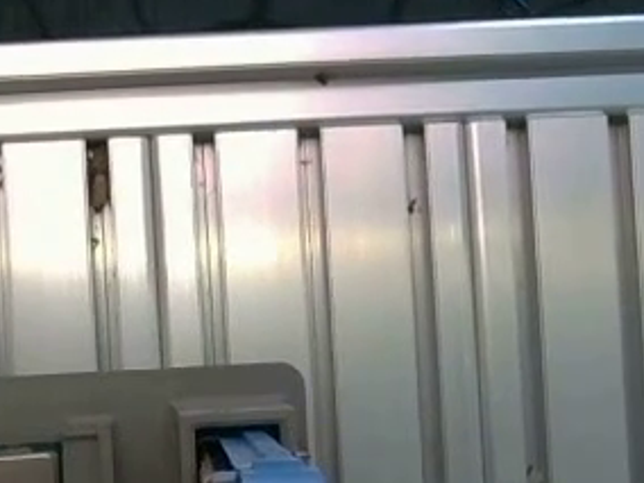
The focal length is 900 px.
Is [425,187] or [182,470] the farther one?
[425,187]

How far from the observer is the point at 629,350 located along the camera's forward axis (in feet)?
1.181

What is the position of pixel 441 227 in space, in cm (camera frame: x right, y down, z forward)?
(4.4, -0.4, 35.3)

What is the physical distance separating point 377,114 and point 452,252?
60 millimetres

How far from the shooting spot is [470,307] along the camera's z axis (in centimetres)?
35.1

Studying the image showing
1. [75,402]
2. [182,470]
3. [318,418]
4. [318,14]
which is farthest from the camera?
[318,14]

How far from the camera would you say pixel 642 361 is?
14.18 inches

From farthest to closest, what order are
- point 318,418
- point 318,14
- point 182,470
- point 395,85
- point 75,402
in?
point 318,14 → point 395,85 → point 318,418 → point 75,402 → point 182,470

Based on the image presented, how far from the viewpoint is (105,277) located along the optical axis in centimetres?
33.4

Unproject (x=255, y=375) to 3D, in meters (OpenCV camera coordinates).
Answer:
(-0.025, 0.049, 0.326)

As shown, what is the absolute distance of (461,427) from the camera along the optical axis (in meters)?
0.344

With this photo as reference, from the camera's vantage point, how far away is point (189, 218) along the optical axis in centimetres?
33.7

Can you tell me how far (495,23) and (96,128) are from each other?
0.157 metres

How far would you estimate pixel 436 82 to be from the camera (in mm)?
359

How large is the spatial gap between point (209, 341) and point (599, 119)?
17.3cm

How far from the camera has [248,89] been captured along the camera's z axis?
0.347m

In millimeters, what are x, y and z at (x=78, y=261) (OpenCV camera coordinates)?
(-91, 7, 328)

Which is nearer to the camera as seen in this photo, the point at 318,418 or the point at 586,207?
the point at 318,418

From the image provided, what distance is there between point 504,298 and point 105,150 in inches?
6.35

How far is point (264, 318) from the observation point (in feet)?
1.104

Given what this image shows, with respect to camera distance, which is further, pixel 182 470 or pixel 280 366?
pixel 280 366

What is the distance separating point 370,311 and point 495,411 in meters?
0.061

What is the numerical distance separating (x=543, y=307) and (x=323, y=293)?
3.31 inches
